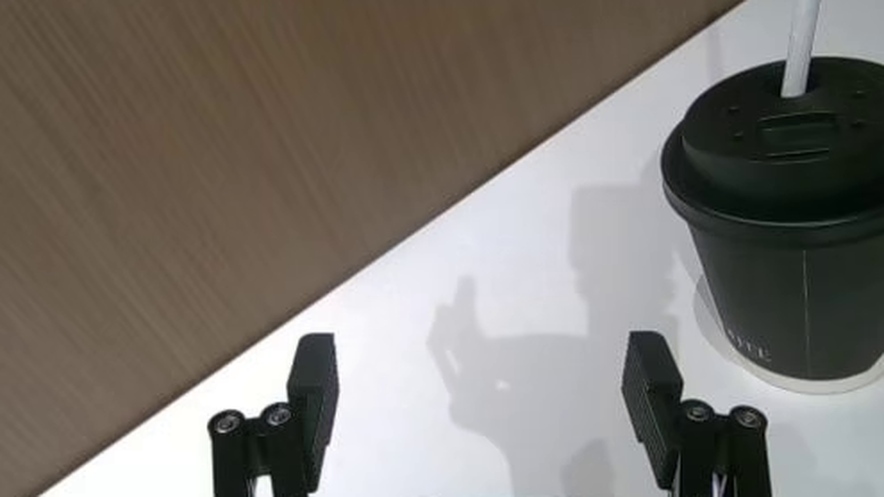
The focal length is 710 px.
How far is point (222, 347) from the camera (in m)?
0.38
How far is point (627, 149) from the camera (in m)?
0.42
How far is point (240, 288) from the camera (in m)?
0.38
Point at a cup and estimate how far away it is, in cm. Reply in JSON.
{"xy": [804, 193], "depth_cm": 20.8}
